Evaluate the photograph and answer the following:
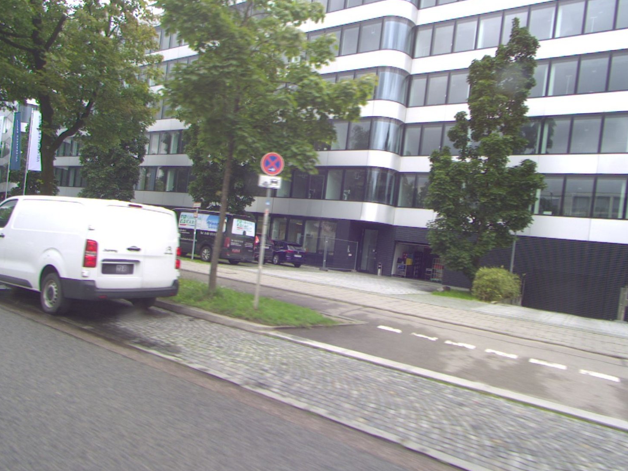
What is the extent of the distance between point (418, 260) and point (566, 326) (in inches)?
833

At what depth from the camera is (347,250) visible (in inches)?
1092

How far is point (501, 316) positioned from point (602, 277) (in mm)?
14466

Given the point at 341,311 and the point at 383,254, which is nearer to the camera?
the point at 341,311

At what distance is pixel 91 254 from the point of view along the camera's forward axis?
6.58 meters

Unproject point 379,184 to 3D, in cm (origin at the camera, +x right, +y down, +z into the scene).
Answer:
(489, -367, 3169)

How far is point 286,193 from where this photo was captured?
32362 mm

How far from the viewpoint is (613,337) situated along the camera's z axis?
30.8 ft

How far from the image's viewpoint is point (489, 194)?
17.5 m

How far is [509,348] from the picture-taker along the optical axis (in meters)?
7.43

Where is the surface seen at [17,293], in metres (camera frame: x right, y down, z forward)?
(-6.06, 1.15, 8.75)

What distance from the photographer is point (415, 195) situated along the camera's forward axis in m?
27.4

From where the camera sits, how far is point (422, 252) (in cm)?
3183

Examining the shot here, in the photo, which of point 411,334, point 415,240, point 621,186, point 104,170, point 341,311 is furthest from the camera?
point 104,170

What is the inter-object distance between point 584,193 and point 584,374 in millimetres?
24603

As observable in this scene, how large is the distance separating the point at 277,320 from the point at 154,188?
38.6 m

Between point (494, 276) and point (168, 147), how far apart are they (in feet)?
103

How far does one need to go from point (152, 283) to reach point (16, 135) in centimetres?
4108

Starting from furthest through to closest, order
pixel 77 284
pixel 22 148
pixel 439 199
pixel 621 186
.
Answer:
pixel 22 148, pixel 621 186, pixel 439 199, pixel 77 284

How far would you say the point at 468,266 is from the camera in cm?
1818

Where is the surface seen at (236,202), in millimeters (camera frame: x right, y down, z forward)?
(-5006, -2074, 27612)

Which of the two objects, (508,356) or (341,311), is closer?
(508,356)

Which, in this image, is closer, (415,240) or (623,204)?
(623,204)
